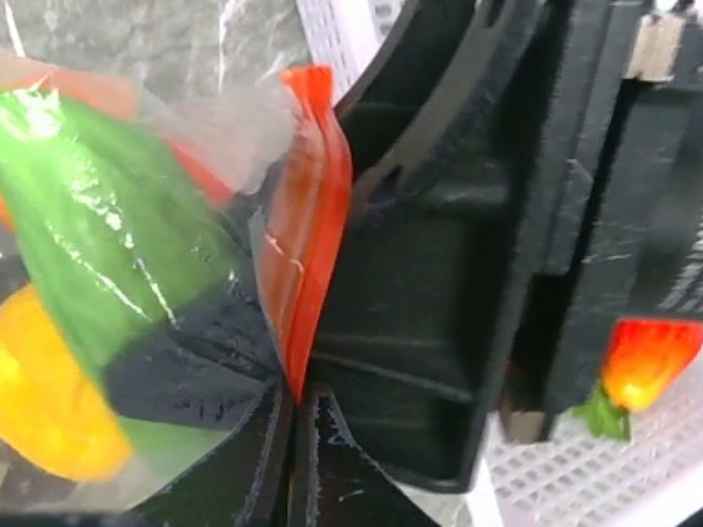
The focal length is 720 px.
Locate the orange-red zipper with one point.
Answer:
(306, 215)

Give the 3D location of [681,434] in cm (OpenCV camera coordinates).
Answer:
(18.4, 9.6, 39.8)

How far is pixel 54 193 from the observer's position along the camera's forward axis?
0.464 ft

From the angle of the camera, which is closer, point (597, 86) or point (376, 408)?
point (597, 86)

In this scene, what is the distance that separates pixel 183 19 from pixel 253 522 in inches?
12.04

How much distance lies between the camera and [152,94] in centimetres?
32.9

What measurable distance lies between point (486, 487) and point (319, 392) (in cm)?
19.1

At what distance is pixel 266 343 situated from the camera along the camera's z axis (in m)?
0.145

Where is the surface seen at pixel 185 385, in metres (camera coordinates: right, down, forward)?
(-0.035, 0.026, 0.148)

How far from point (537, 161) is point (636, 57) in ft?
0.067

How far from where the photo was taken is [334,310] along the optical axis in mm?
141

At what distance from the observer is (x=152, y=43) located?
0.332 m

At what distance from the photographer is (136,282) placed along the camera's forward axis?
145mm

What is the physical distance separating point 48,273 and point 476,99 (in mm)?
91

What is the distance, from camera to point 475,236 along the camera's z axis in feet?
0.434

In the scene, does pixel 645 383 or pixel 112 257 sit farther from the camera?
pixel 645 383

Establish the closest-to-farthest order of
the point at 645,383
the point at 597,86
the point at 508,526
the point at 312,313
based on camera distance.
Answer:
the point at 597,86 → the point at 312,313 → the point at 508,526 → the point at 645,383

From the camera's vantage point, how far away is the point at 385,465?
14.7cm
